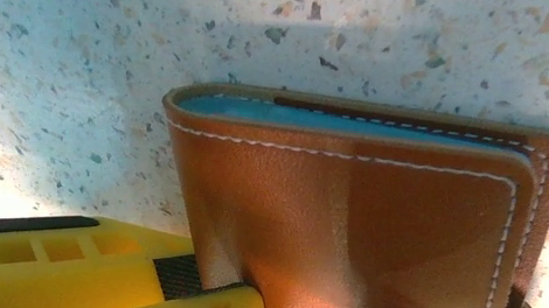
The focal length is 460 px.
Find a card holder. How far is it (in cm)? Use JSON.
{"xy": [393, 224], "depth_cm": 8.5}
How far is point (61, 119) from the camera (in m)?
0.13
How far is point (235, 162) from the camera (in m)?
0.09
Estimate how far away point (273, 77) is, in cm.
9.7
